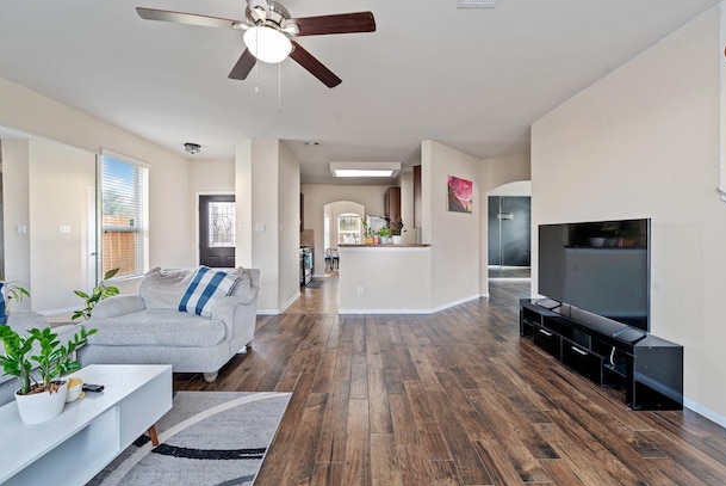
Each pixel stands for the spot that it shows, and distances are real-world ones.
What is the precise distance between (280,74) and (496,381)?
10.5 feet

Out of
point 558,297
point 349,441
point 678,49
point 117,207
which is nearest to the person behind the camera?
point 349,441

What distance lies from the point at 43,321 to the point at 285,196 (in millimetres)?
3535

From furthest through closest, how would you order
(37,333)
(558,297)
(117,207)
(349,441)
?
(117,207), (558,297), (349,441), (37,333)

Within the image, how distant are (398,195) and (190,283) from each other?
17.8 feet

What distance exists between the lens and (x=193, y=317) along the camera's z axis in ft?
9.27

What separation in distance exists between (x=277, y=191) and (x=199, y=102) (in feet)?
5.32

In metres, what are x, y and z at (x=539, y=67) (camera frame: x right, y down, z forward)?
(1.52, -1.51, 2.85)

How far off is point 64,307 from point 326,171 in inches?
198

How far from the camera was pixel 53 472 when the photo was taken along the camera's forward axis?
1.32 metres

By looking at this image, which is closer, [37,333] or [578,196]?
[37,333]

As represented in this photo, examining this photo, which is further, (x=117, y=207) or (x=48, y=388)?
(x=117, y=207)

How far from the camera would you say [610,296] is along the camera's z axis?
8.52 ft

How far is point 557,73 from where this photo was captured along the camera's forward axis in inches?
116

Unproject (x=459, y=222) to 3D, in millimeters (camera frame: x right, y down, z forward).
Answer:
(1667, -346, 5682)

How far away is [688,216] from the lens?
2.25 m

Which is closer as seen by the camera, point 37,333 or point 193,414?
point 37,333

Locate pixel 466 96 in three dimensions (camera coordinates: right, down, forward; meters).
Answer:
(1.08, -1.52, 3.43)

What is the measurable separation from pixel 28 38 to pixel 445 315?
514 cm

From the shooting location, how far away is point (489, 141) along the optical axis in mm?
5068

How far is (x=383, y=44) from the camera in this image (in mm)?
2507

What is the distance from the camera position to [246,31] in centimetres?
201

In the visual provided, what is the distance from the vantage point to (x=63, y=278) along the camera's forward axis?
3794 mm
